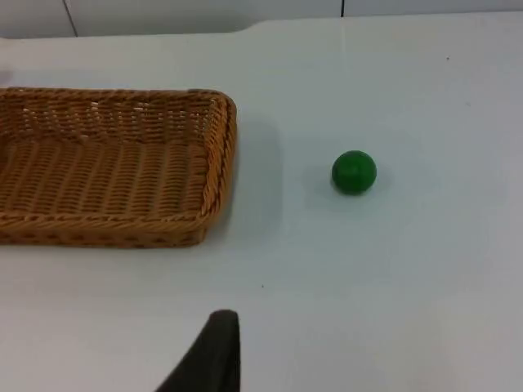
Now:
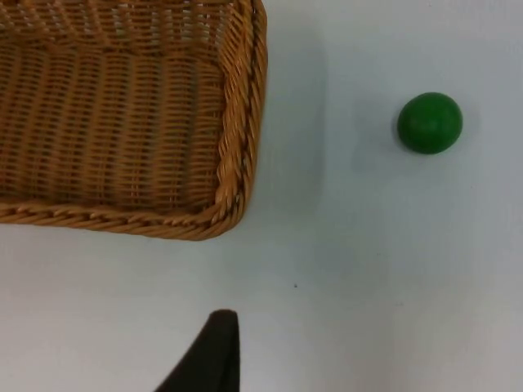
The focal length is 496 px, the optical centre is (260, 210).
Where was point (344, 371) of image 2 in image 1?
[302, 343]
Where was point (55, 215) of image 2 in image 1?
[82, 219]
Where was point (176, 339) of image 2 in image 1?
[166, 327]
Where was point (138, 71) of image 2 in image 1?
[147, 152]
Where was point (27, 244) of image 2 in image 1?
[51, 267]
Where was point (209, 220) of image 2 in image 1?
[195, 216]
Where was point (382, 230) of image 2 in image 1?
[327, 245]
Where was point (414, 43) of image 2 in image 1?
[342, 134]
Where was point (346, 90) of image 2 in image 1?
[296, 161]
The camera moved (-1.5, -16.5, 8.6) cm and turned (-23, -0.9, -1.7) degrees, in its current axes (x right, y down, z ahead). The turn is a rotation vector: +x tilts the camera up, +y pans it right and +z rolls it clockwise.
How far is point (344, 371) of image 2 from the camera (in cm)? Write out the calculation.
In image 1: (302, 343)
Lens distortion: small
Corrected for the turn = (302, 343) rotated by (23, 0.9, 1.7) degrees = (308, 142)
Shift in y = 142 - 371 = -229 px
Pixels from centre = 142 - 210 = -68 px
Depth = (focal length * move down - pixels from centre * move ahead) / shift = (496 * (-16.5) - (-68) * 8.6) / (-229) = (-8184 - (-584.8)) / (-229) = -7599.2 / (-229) = 33.2 cm
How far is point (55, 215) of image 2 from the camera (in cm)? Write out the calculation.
In image 1: (82, 219)
Lens distortion: small
Corrected for the turn = (82, 219) rotated by (23, 0.9, 1.7) degrees = (80, 5)
Shift in y = 5 - 215 = -210 px
Pixels from centre = 5 - 210 = -205 px
Depth = (focal length * move down - pixels from centre * move ahead) / shift = (496 * (-16.5) - (-205) * 8.6) / (-210) = (-8184 - (-1763)) / (-210) = -6421 / (-210) = 30.6 cm
